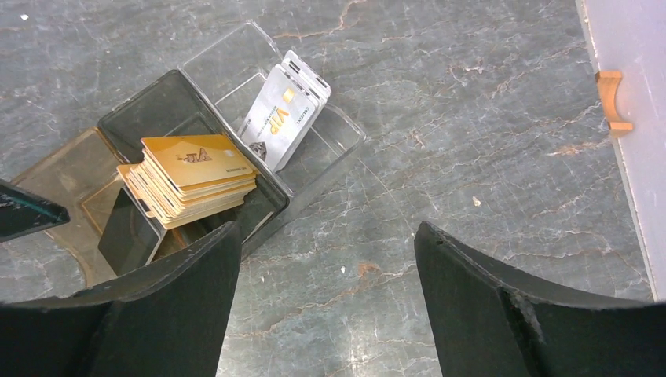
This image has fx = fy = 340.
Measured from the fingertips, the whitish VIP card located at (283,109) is 17.7 cm away.
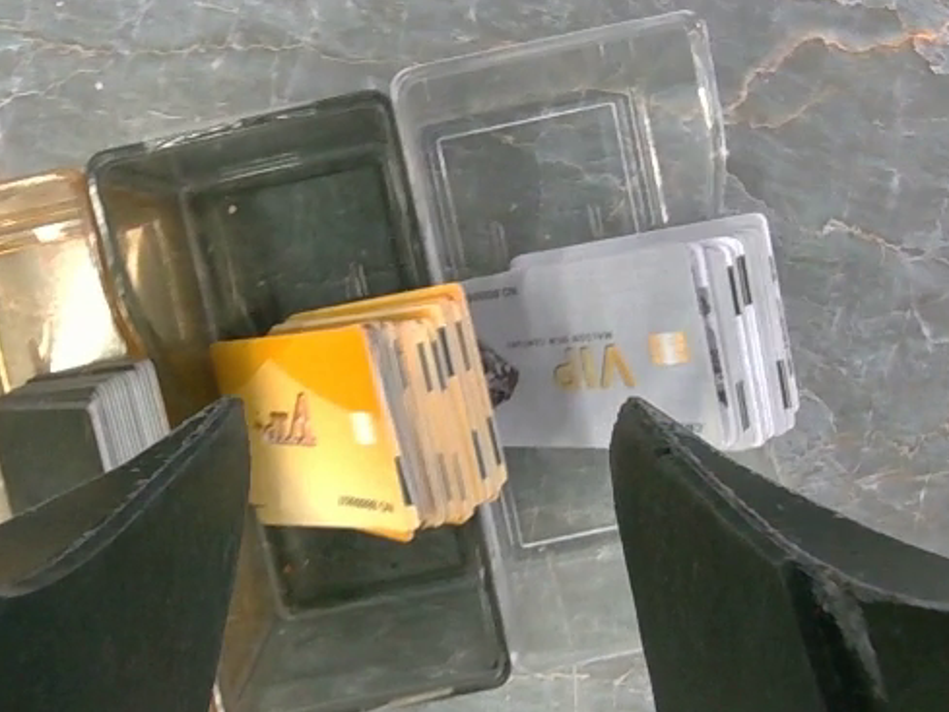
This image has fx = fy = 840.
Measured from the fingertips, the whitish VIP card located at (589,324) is 9.8 cm away.
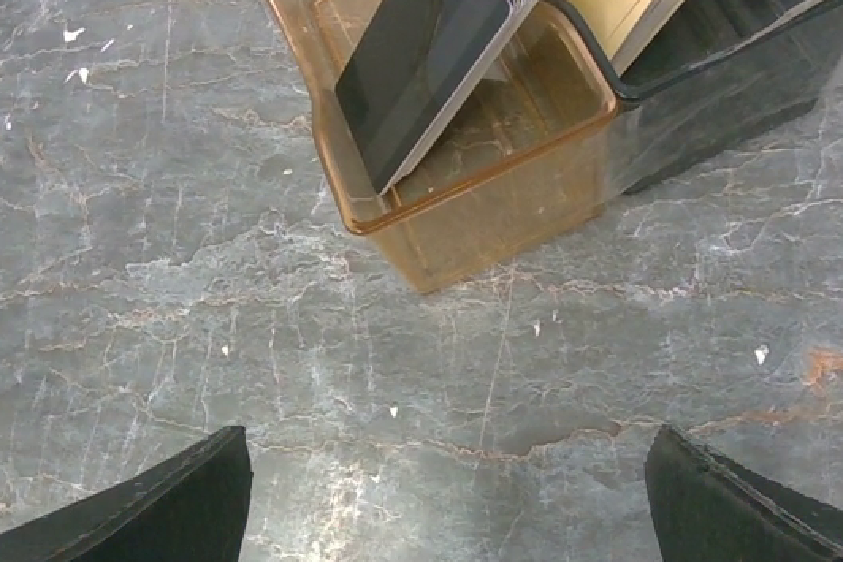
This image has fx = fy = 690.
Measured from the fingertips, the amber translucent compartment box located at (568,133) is 9.0 cm away.
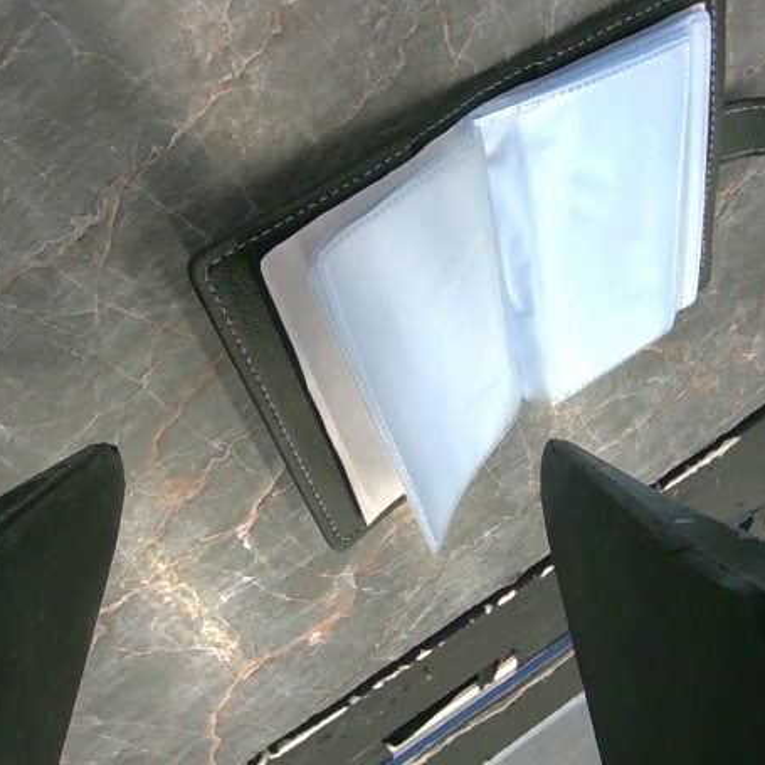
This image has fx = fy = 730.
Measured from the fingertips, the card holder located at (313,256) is 4.4 cm away.
